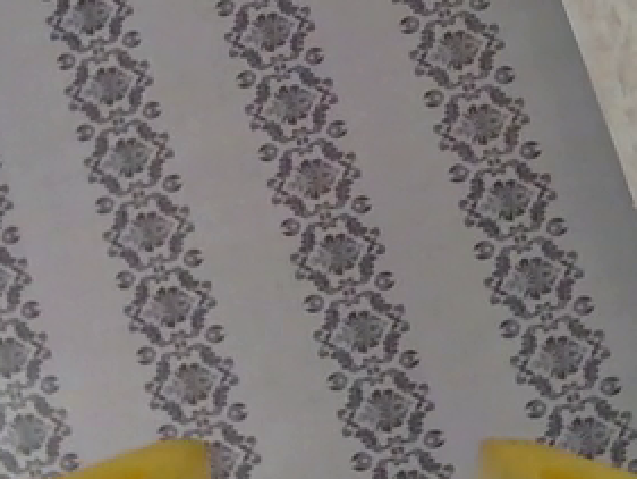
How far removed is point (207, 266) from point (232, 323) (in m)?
0.047

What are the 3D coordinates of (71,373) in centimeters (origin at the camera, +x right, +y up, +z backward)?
(-18.9, -10.1, -70.1)

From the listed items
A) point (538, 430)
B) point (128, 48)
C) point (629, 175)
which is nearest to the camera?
point (629, 175)

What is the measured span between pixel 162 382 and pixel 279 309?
0.105 metres

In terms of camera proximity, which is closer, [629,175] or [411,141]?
[629,175]

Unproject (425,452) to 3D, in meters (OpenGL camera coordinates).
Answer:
(0.078, -0.154, -0.667)

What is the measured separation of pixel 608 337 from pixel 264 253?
26.0 cm

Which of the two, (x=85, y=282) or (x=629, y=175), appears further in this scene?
(x=85, y=282)

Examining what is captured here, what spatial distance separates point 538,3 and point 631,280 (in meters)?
0.216

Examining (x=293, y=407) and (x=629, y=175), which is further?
(x=293, y=407)

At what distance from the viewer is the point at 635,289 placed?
0.645 meters

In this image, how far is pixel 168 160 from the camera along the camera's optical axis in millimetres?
694

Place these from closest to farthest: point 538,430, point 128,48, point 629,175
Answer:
1. point 629,175
2. point 538,430
3. point 128,48

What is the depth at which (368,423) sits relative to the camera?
67.3cm

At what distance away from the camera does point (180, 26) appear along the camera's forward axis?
0.694 m

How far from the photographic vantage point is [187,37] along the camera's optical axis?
0.694 metres

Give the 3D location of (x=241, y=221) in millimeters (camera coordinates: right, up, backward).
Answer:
(-59, 15, -687)

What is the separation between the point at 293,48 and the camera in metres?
0.683

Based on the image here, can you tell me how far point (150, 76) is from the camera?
0.697 meters

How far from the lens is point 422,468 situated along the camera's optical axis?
66.7 cm

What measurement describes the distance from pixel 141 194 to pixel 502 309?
11.32 inches

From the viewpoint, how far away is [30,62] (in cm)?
70.8

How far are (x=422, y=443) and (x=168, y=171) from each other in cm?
27.9
